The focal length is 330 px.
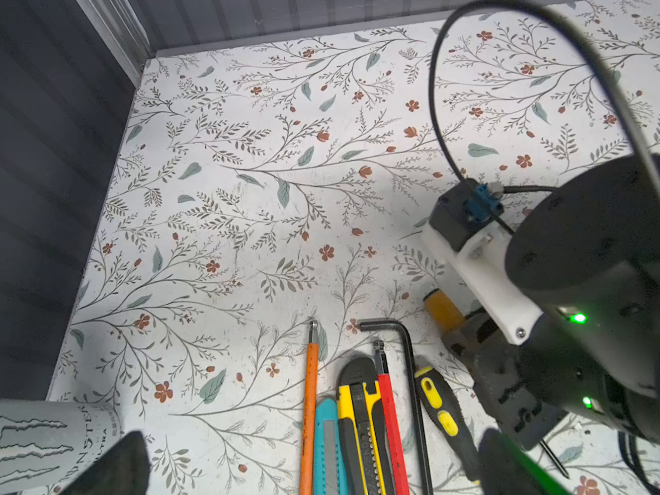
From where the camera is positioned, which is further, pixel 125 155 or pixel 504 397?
pixel 125 155

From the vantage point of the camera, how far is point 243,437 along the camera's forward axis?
294 mm

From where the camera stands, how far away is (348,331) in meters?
0.325

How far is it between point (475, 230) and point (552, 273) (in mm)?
87

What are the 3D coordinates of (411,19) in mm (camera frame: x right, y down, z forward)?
(115, -303, 496)

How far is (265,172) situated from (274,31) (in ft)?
0.895

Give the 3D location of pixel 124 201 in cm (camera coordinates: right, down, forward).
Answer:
(-26.1, -5.4, 41.3)

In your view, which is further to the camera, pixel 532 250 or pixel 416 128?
pixel 416 128

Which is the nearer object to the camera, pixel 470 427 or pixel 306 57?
pixel 470 427

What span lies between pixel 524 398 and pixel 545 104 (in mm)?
344

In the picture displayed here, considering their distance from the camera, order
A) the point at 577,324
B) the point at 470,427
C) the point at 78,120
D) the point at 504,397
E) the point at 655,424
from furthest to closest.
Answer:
the point at 78,120 > the point at 470,427 > the point at 504,397 > the point at 655,424 > the point at 577,324

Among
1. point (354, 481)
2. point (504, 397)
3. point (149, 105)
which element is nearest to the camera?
point (504, 397)

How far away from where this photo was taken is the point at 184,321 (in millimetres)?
342

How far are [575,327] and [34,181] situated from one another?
503 mm

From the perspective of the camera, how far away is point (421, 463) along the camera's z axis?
27.1 centimetres

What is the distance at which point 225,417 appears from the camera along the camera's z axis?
30.2 cm

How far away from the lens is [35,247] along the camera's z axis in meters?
0.364

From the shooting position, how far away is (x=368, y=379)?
0.961ft

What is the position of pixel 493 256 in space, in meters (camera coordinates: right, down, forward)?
(0.098, 0.005, 0.208)

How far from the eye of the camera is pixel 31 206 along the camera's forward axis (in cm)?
36.3

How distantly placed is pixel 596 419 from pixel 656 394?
0.072 metres

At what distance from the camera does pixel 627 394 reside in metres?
0.152

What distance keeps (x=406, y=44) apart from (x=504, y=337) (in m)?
0.412
